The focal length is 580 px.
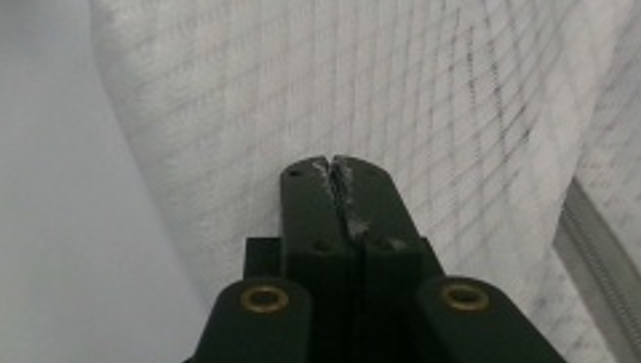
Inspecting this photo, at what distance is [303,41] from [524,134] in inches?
2.61

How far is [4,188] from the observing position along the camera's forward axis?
204 millimetres

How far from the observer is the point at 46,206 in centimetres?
19.7

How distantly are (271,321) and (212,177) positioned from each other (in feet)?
0.260

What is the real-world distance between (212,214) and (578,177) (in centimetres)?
9.8

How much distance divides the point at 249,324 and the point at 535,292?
0.336 ft

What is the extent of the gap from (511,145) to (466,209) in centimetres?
2.3

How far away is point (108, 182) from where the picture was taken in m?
0.196

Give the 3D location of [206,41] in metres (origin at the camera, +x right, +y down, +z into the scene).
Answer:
(-0.029, -0.036, 0.147)

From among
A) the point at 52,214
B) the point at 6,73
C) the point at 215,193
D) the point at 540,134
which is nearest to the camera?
the point at 215,193

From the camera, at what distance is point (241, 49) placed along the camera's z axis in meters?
0.148

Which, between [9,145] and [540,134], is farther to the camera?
[9,145]

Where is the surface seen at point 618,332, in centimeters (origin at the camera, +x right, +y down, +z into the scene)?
(6.9, 3.5, 13.7)

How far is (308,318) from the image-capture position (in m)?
0.069

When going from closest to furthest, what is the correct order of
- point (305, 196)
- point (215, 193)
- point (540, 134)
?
point (305, 196), point (215, 193), point (540, 134)

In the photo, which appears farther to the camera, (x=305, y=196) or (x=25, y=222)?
(x=25, y=222)

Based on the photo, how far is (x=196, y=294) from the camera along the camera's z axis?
0.565 ft

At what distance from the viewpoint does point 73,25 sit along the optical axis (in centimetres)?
22.9

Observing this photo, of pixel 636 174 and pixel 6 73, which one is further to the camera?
pixel 6 73

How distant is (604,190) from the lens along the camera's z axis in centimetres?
15.8

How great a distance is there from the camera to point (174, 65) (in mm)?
144

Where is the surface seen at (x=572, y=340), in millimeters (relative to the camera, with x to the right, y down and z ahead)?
(60, 38, 141)

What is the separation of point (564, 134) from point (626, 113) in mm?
24
